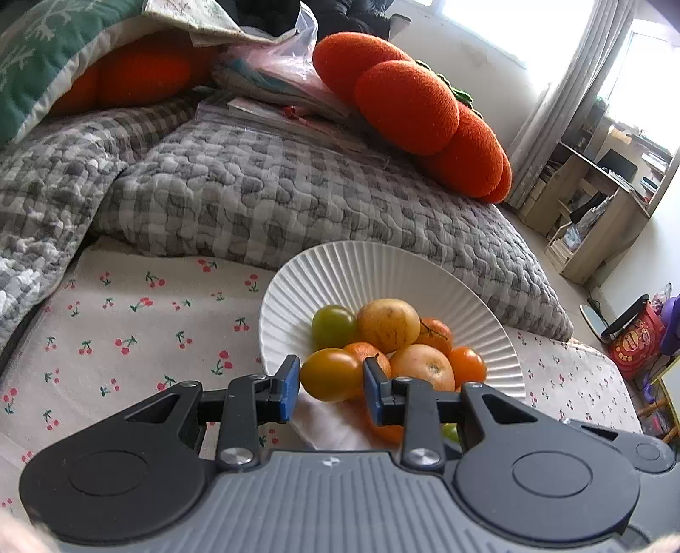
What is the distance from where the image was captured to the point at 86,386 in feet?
0.495

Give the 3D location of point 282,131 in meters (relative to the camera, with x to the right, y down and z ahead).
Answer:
(-0.058, -0.191, 0.344)

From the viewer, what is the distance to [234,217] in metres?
0.244

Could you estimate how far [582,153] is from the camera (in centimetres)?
168.4

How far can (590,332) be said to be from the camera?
1.231 meters

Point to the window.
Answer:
(480, 25)

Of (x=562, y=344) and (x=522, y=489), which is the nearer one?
(x=522, y=489)

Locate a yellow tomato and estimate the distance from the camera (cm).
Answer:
(332, 374), 14.7 cm

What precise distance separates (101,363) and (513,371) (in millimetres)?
308

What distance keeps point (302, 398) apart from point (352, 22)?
0.955 metres

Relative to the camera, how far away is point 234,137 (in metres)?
0.293

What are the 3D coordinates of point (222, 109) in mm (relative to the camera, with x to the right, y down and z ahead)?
(-126, -212, 312)

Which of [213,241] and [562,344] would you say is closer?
[213,241]

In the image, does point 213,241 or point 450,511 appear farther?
point 213,241

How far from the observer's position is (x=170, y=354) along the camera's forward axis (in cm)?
19.0

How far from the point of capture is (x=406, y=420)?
3.07 inches

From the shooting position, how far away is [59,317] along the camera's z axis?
0.557ft

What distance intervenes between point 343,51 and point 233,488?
42.7 cm

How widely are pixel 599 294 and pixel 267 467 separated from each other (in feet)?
7.331
